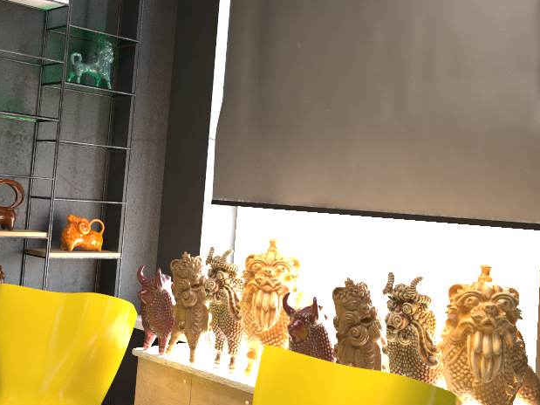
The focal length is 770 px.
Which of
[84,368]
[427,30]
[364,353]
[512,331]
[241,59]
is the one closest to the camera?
[512,331]

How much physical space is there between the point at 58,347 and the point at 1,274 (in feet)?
3.63

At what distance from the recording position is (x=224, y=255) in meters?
3.63

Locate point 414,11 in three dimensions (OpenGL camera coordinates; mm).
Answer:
(710, 934, -3708)

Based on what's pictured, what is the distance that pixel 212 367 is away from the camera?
12.4ft

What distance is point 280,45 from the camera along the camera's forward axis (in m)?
4.33

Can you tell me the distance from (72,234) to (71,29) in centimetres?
122

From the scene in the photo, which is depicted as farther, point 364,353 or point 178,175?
point 178,175

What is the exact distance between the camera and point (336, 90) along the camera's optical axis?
4044mm

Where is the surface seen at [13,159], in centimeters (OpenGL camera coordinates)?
(-150, 26, -457)

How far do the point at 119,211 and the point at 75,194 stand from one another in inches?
11.5

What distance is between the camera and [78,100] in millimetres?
4842

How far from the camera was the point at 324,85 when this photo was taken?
4106mm

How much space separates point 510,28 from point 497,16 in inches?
3.6

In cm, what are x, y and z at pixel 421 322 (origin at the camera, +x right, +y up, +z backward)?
(57, -44, -288)

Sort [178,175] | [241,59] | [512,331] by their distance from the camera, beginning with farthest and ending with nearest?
[178,175], [241,59], [512,331]

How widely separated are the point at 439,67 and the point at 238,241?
1910mm

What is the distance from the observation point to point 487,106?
3.39 meters

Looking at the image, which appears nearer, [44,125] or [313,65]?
[313,65]

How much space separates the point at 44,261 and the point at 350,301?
212 centimetres

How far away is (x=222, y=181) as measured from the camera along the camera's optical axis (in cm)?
467

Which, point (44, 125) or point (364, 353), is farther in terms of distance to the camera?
point (44, 125)

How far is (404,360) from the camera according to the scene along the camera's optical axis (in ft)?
9.61
